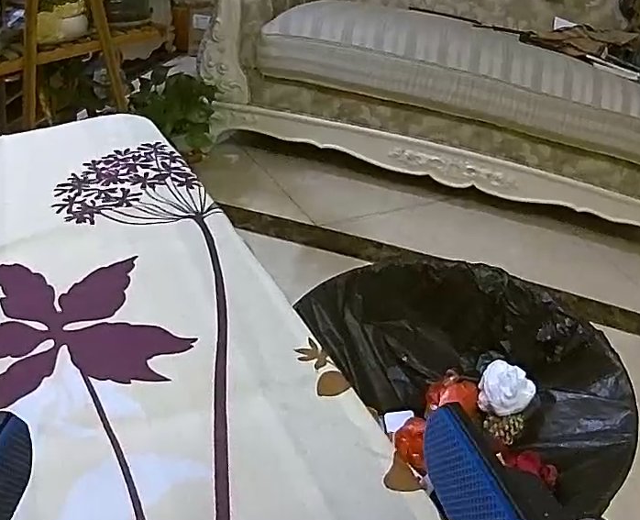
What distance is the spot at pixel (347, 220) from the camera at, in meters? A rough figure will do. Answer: Roughly 1.5 m.
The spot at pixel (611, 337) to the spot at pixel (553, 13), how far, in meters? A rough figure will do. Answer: Estimated: 1.2 m.
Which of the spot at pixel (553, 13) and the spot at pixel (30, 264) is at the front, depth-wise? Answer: The spot at pixel (30, 264), by the look of it.
